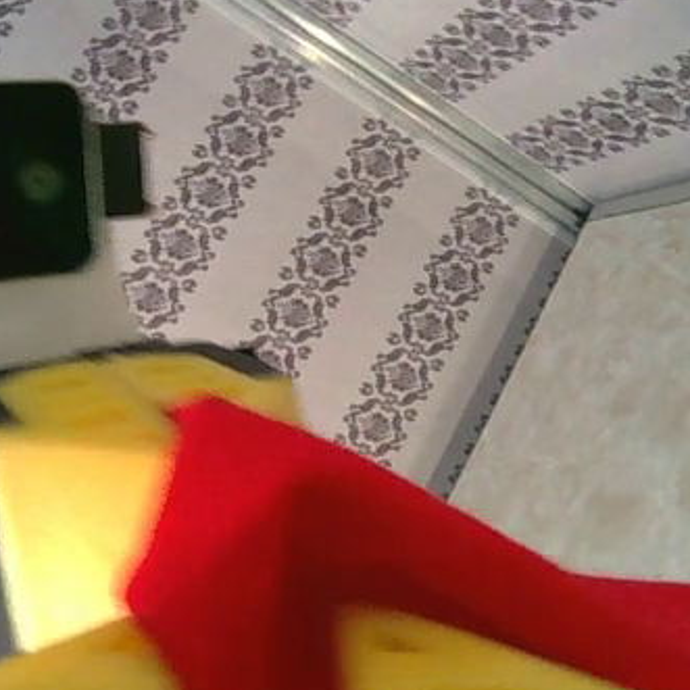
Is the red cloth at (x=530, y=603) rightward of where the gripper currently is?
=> Yes
